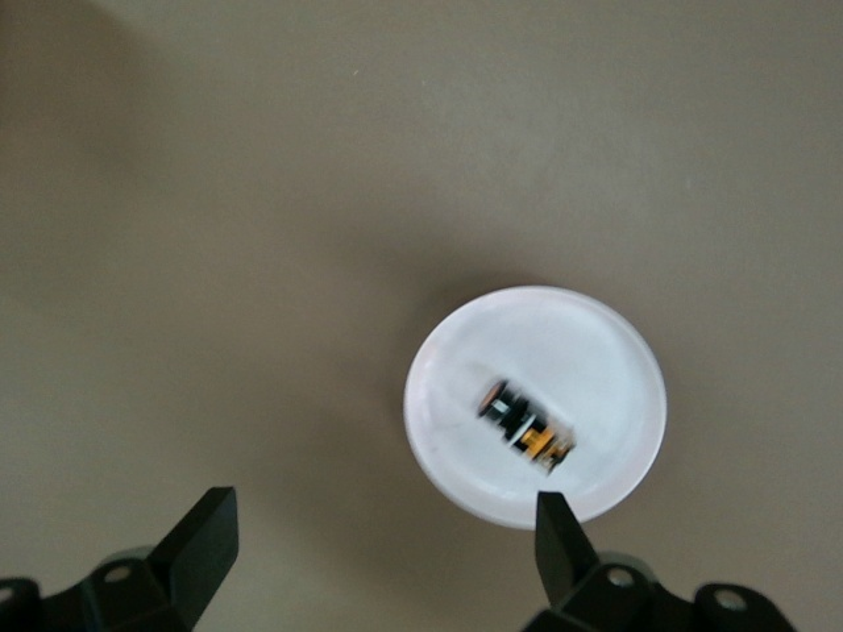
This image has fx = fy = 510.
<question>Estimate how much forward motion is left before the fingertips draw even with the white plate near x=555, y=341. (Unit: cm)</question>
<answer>20.4cm forward.</answer>
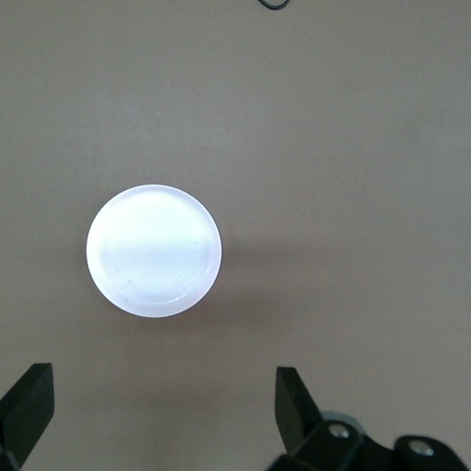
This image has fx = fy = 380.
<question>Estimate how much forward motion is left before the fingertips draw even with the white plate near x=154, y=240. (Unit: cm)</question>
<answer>37.3cm forward.</answer>
